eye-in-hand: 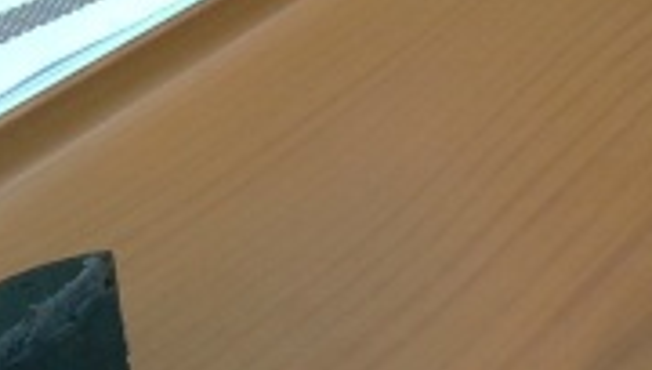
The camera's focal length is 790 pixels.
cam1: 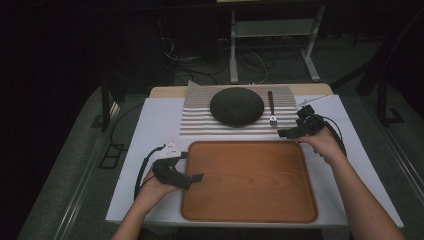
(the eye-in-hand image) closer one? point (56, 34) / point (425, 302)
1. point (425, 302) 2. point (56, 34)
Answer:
1
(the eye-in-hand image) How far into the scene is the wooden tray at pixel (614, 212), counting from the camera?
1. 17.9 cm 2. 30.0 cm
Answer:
1
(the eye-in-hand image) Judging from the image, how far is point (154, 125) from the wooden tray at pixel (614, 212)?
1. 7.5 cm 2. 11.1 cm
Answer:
2
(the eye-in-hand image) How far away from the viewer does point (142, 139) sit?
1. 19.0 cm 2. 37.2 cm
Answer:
1
